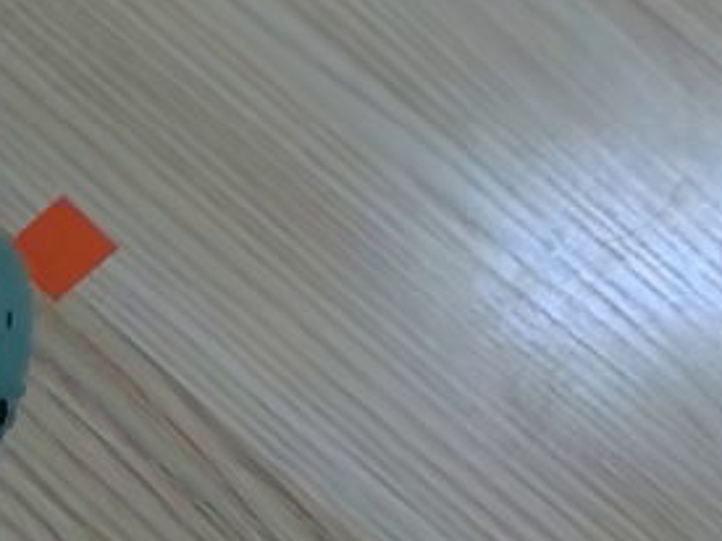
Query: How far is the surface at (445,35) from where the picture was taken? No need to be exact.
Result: Around 29 cm.
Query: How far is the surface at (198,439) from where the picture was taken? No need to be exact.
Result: Around 26 cm.
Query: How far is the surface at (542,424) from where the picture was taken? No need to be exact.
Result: Around 26 cm.
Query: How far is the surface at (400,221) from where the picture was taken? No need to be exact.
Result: Around 27 cm.
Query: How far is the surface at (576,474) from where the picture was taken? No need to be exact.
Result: Around 26 cm.
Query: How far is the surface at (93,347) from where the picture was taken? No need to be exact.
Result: Around 26 cm.
